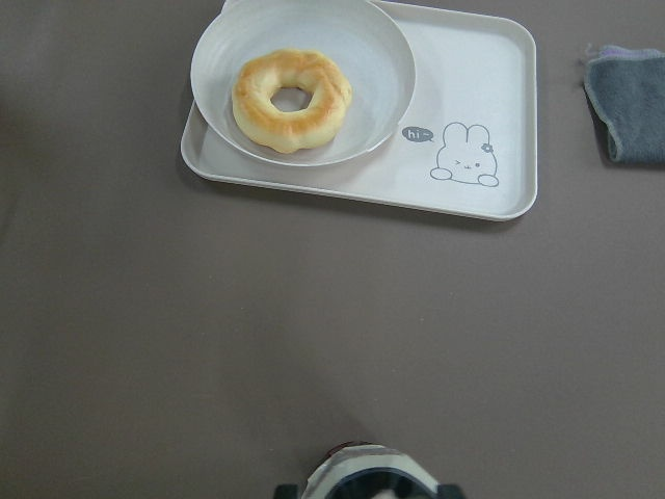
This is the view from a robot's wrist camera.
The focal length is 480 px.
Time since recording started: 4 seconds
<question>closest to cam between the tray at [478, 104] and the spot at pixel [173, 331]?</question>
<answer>The spot at pixel [173, 331]</answer>
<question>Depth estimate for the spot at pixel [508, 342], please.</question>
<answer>Approximately 37.4 cm</answer>
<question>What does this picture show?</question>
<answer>A golden ring-shaped bread sits in a round white dish on a white tray with a bunny drawing, with a folded grey cloth off to the right on a brownish-grey surface.</answer>
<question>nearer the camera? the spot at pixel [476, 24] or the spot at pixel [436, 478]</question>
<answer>The spot at pixel [436, 478]</answer>
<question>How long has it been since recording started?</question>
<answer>It has been 4 seconds since recording started.</answer>
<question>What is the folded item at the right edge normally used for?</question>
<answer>It looks like a cloth, which is normally used for wiping or drying things.</answer>
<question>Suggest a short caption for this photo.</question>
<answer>Ring-shaped bread on a white plate</answer>
